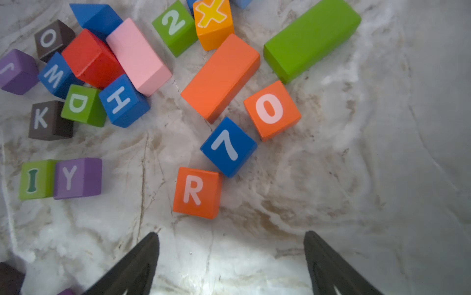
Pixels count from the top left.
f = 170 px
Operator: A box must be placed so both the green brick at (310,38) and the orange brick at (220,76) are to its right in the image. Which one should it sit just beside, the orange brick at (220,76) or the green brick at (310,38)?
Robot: the orange brick
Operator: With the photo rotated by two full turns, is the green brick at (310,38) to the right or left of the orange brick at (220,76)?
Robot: right
